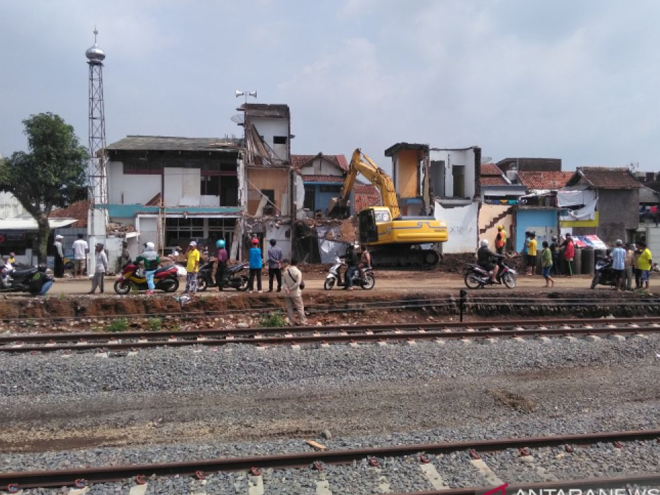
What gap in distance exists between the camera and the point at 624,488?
5.03m

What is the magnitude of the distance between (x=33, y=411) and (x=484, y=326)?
865 cm

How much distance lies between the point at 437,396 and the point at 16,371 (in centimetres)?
622

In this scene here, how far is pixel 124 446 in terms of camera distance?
6.34 metres

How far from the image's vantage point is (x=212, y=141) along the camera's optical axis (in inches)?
1266

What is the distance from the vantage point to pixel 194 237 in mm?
29451

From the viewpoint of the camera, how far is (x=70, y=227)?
3333 centimetres

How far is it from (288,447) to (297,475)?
74 centimetres

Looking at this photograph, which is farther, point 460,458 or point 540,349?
point 540,349

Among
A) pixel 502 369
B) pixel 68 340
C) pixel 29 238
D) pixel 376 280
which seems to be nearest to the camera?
pixel 502 369

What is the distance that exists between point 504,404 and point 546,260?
12295mm

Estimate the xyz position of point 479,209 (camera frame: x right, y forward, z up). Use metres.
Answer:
(7.53, 29.27, 1.92)

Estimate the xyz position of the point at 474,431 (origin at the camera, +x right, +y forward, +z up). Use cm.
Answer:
(158, 636, -202)

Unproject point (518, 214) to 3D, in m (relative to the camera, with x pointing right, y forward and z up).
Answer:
(9.41, 28.95, 1.67)

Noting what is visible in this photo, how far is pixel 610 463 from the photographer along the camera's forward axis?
18.1 ft

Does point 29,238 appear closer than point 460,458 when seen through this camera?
No

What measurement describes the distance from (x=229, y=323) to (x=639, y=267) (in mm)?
12015

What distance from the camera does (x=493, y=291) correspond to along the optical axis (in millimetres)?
16557

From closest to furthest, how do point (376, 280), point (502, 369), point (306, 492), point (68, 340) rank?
point (306, 492)
point (502, 369)
point (68, 340)
point (376, 280)

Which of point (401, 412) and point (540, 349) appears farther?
point (540, 349)

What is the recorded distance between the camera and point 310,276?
23.6m

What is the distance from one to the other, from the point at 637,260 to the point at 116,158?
77.4ft

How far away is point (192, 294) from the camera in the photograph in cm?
1567
